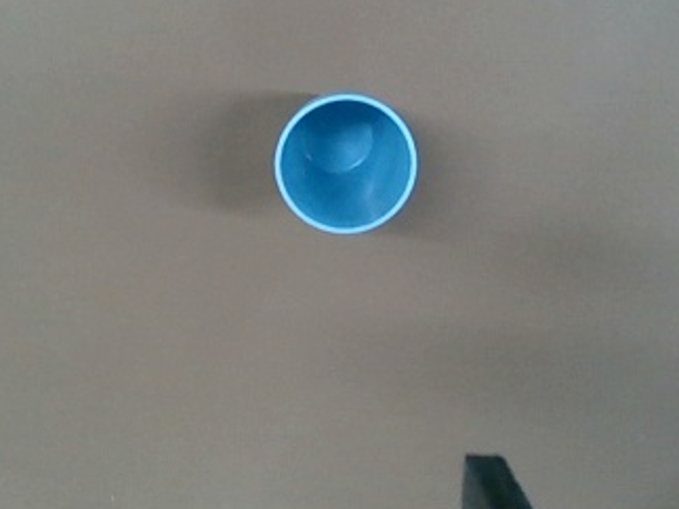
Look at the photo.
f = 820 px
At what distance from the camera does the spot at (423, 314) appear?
59.3 centimetres
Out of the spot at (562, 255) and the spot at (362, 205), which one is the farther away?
the spot at (562, 255)
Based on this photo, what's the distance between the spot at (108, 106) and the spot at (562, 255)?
33.2 centimetres
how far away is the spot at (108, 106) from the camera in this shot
53.8 centimetres
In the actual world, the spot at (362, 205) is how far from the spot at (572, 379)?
23.0 centimetres
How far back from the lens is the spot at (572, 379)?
61.4 centimetres
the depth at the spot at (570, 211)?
57.6 centimetres
